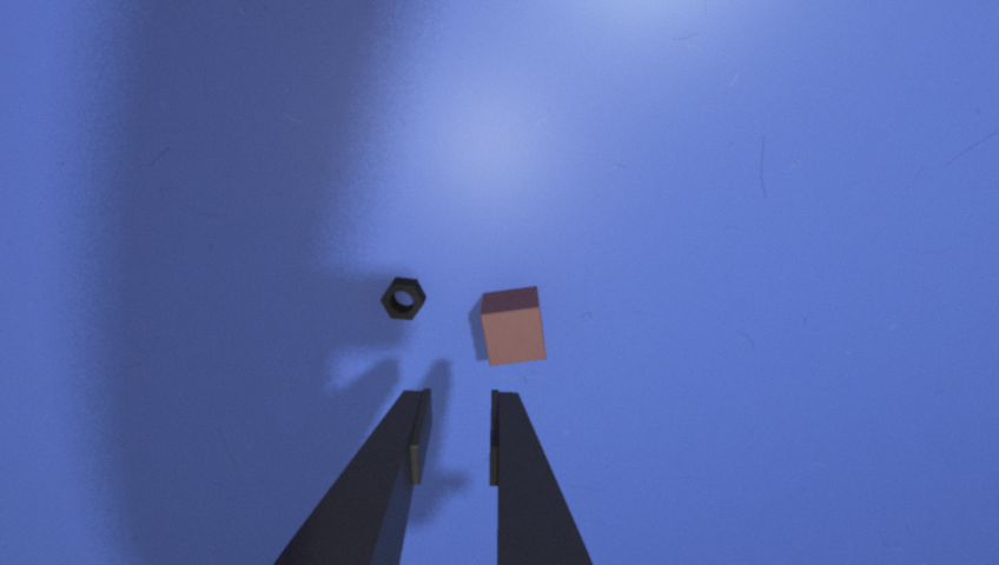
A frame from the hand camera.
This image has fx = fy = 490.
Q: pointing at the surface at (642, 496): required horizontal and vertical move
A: right by 10.0 centimeters, then down by 14.5 centimeters
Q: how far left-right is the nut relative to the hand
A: left by 4.0 centimeters
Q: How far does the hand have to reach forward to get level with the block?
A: approx. 8.2 centimeters
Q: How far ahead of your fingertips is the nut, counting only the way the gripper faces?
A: approx. 10.6 centimeters
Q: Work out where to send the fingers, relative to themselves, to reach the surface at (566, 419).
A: right by 5.0 centimeters, then down by 8.9 centimeters, then forward by 10.7 centimeters
